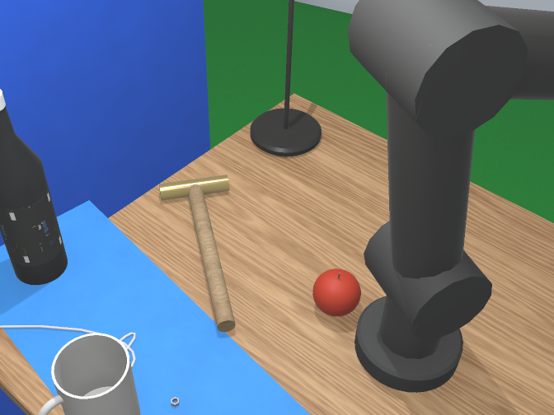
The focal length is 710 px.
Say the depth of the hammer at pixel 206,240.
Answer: 103.4 centimetres
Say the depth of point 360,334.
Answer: 90.9 centimetres
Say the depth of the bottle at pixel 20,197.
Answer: 88.2 centimetres
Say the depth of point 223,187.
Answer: 113.2 centimetres
